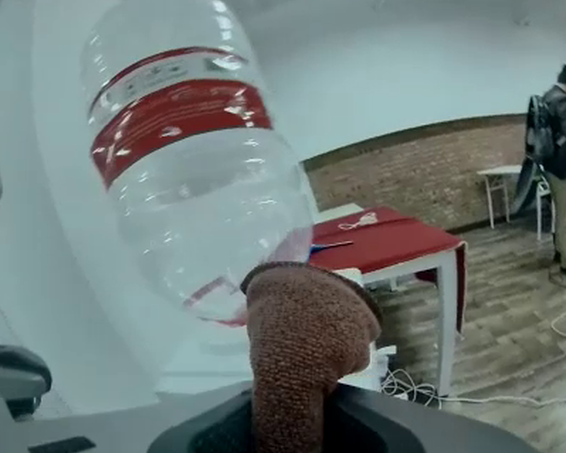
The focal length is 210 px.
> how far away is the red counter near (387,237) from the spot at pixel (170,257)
31.2 inches
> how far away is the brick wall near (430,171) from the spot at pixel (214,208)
114.7 inches
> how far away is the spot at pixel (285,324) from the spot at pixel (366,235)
36.4 inches
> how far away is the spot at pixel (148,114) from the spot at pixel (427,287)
76.9 inches
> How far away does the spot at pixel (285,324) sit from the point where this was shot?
3.0 inches
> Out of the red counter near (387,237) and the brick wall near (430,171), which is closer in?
the red counter
